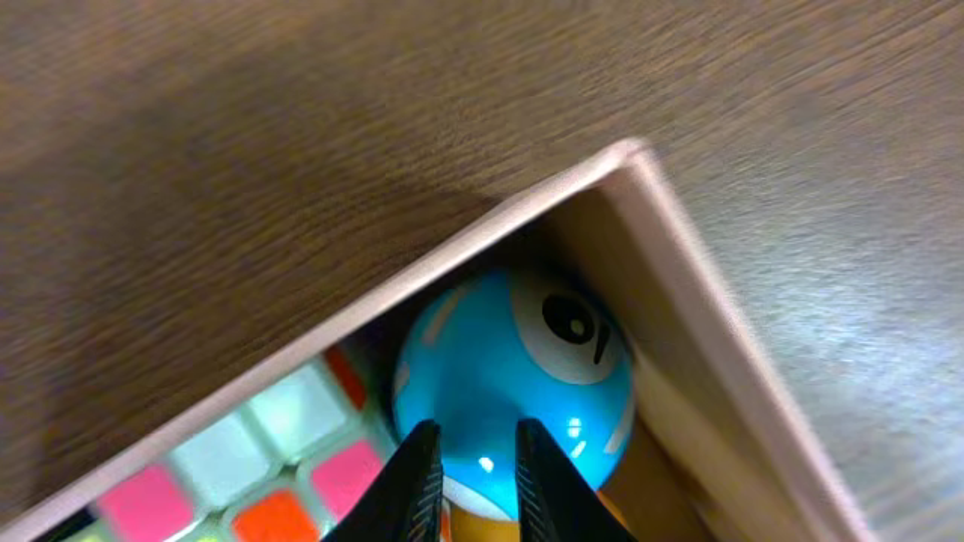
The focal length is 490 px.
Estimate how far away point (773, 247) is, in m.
0.174
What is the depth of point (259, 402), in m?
0.103
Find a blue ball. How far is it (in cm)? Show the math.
Location: (514, 353)
Edge pixels: (401, 433), (627, 349)
Span in the image = √((627 − 401)² + (433 − 349)²) = 241 px
Real span ≈ 5.6 cm
Depth = focal length × real span / span in the image = 490 × 5.6 / 241 = 11.4 cm
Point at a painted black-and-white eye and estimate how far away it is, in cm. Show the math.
Location: (567, 333)
Edge pixels: (513, 282), (606, 376)
Span in the image = √((606 − 513)² + (376 − 282)²) = 132 px
Real span ≈ 3.0 cm
Depth = focal length × real span / span in the image = 490 × 3.0 / 132 = 11.1 cm
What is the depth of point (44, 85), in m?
0.148
